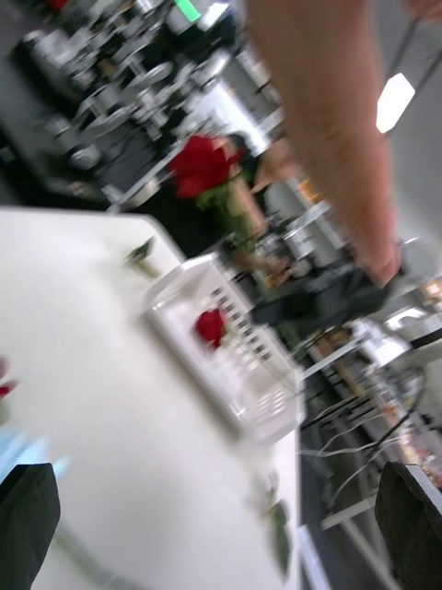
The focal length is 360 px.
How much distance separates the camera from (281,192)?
548.6 cm

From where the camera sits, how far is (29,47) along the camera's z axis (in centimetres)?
325.0

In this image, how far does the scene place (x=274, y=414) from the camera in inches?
28.97

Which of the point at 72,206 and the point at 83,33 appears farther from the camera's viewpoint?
the point at 83,33

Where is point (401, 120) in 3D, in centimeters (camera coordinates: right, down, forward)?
(207.7, -200.1, 408.2)

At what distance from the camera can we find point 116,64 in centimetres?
211.6

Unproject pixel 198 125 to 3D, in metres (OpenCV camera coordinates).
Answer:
(-0.161, -1.328, 2.814)

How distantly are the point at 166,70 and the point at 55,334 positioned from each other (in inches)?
80.91

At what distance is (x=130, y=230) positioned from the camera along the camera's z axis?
2.886 ft

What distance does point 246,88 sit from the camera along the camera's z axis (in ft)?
18.834

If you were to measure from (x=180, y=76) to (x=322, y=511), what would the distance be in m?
3.087

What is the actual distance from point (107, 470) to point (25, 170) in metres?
2.002

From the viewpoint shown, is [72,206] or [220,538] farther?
[72,206]

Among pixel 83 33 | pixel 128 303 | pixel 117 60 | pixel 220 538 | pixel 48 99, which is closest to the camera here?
pixel 220 538

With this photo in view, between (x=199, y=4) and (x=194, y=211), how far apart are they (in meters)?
1.172

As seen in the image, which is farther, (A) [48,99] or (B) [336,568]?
(A) [48,99]

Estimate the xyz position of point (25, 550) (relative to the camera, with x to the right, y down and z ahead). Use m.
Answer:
(-0.047, 0.062, 0.086)

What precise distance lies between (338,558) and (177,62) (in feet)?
10.691

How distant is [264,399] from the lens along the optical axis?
0.846 metres

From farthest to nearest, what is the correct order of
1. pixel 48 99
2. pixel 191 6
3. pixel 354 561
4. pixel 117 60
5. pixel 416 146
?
1. pixel 416 146
2. pixel 48 99
3. pixel 354 561
4. pixel 117 60
5. pixel 191 6

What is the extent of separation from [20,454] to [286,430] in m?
0.467

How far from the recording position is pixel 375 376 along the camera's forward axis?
119.14 inches

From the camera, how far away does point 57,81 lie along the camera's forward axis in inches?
130.03
